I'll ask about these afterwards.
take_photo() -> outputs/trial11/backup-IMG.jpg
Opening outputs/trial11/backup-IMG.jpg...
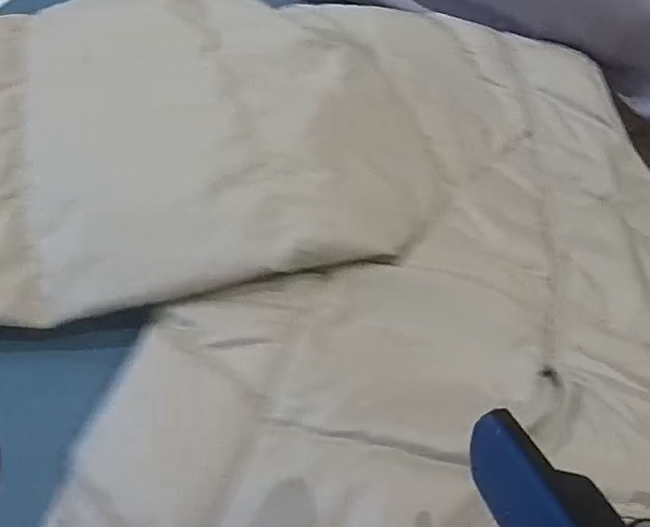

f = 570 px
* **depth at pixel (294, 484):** 16.4 cm
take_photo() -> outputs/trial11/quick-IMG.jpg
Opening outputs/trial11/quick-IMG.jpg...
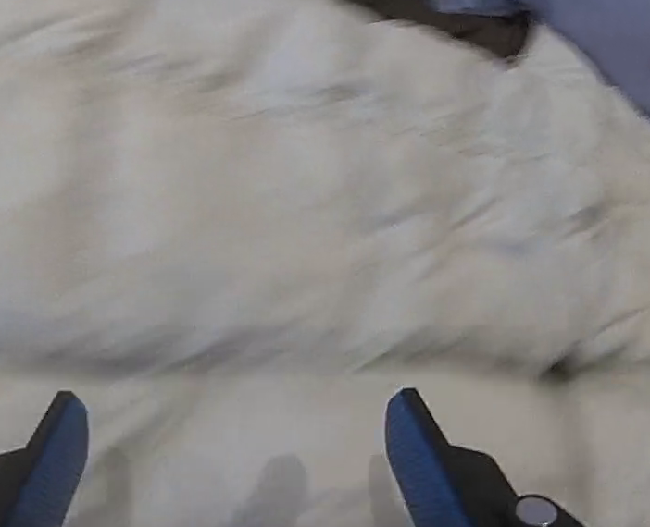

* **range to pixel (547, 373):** 22.2 cm
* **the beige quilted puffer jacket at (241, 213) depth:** 17.9 cm
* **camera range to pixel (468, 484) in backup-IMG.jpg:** 17.5 cm
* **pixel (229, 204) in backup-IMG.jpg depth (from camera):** 20.3 cm
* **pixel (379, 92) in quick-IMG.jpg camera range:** 22.3 cm
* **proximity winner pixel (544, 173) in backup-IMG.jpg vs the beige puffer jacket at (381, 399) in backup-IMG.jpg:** the beige puffer jacket at (381, 399) in backup-IMG.jpg
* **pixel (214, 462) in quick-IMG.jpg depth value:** 15.1 cm
